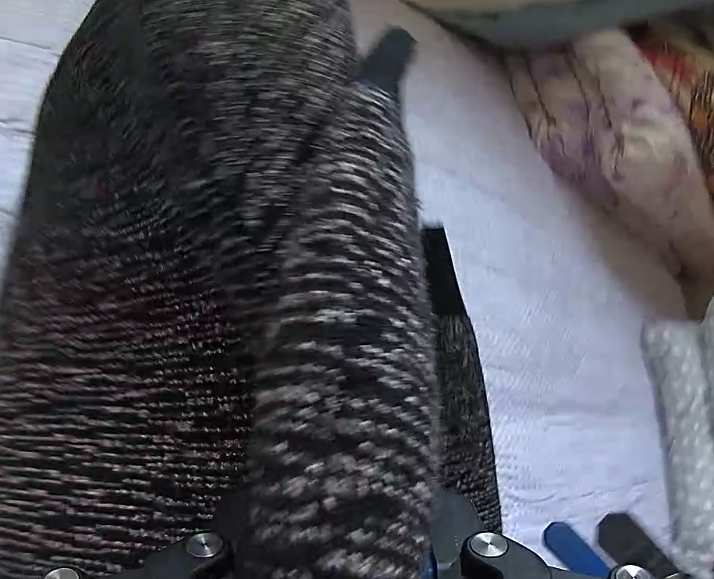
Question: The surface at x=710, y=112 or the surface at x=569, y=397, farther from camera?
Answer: the surface at x=710, y=112

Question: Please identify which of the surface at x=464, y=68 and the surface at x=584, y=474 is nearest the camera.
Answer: the surface at x=584, y=474

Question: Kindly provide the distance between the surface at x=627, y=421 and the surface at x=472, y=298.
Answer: around 0.262 m

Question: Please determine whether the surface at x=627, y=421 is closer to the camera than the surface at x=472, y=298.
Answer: nope

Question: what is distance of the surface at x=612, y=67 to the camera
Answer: around 0.509 m

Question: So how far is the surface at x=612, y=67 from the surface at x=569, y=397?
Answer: around 0.425 m

